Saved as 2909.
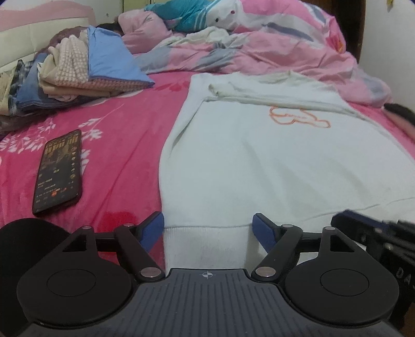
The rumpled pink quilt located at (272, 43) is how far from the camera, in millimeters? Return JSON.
{"result_mm": 594}
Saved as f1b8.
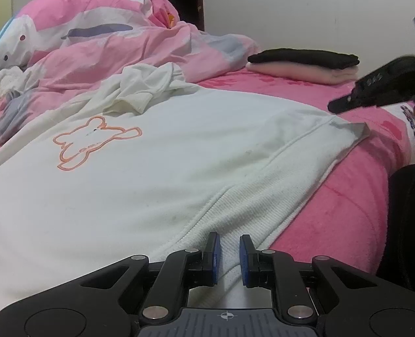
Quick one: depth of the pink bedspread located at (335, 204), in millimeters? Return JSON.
{"result_mm": 180}
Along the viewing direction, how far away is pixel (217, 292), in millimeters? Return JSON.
{"result_mm": 121}
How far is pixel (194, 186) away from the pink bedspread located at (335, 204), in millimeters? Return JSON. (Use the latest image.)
{"result_mm": 120}
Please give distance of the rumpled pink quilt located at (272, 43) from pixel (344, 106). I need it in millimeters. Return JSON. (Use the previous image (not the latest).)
{"result_mm": 375}
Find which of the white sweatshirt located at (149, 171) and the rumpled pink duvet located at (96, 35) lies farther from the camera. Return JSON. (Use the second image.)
{"result": "rumpled pink duvet"}
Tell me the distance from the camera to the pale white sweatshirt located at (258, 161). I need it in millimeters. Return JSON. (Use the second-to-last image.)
{"result_mm": 230}
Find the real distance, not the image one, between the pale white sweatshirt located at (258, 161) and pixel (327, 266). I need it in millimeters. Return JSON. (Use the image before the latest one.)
{"result_mm": 180}
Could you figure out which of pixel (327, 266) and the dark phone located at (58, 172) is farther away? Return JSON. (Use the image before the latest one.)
{"result": "dark phone located at (58, 172)"}
